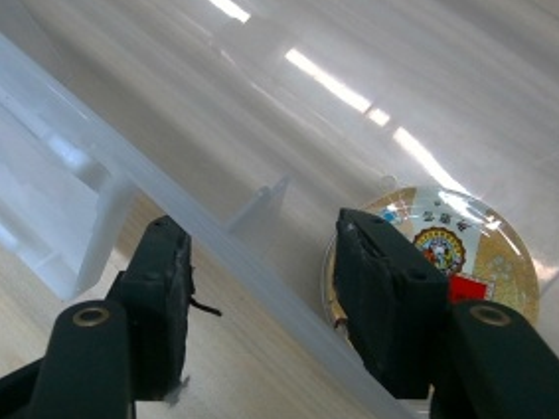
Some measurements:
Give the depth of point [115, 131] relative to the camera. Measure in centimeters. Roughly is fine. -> 18
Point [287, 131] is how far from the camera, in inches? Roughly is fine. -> 7
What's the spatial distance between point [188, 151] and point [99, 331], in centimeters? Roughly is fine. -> 13
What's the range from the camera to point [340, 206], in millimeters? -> 183
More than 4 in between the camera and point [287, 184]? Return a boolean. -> True
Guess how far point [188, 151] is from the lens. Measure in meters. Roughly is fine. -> 0.18
